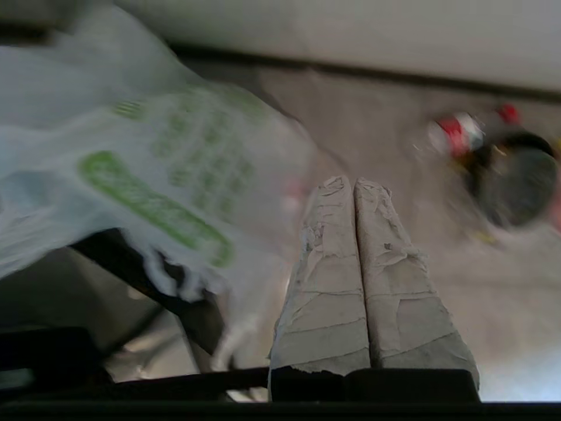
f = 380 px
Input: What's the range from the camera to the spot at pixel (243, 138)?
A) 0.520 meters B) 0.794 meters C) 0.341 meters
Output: A) 0.520 meters
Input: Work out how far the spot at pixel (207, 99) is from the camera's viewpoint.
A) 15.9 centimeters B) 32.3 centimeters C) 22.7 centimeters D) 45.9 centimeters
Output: D) 45.9 centimeters
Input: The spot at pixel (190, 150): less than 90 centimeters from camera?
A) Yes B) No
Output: A) Yes
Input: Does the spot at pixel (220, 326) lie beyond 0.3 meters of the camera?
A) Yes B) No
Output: A) Yes
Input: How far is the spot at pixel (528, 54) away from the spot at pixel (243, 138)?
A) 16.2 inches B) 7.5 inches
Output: A) 16.2 inches
